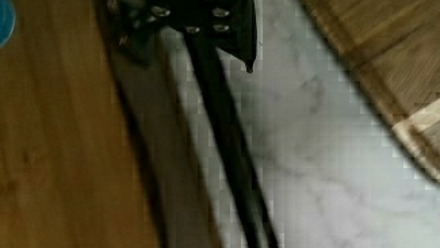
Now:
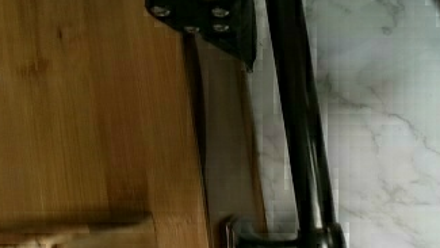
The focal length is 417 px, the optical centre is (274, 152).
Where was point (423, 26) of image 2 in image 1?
[342, 101]
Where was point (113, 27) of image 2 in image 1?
[74, 147]
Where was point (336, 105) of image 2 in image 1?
[281, 176]
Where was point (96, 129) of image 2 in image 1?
[67, 238]
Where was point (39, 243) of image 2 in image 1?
out of view
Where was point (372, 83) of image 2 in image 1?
[309, 154]
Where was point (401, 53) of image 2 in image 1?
[328, 126]
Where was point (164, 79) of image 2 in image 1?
[125, 185]
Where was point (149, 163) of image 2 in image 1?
out of view
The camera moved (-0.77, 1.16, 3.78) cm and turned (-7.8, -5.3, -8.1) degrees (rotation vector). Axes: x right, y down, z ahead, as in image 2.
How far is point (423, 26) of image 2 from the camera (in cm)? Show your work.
In image 1: (342, 101)
Lens distortion: small
Corrected for the turn = (342, 101) rotated by (7.8, 5.3, 8.1) degrees = (396, 54)
Shift in y = 54 − 26 = 28 px
Pixels from centre = 54 − 152 = -98 px
Depth = (focal length × move down − pixels from centre × move ahead) / shift = (417 × 1.16 − (-98) × 3.78) / 28 = (483.72 − (-370.44)) / 28 = 854.16 / 28 = 30.5 cm
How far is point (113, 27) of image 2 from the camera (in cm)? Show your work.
In image 1: (74, 147)
Lens distortion: small
Corrected for the turn = (74, 147) rotated by (7.8, 5.3, 8.1) degrees = (123, 66)
Shift in y = 66 − 27 = 39 px
Pixels from centre = 66 − 152 = -86 px
Depth = (focal length × move down − pixels from centre × move ahead) / shift = (417 × 1.16 − (-86) × 3.78) / 39 = (483.72 − (-325.08)) / 39 = 808.8 / 39 = 20.7 cm
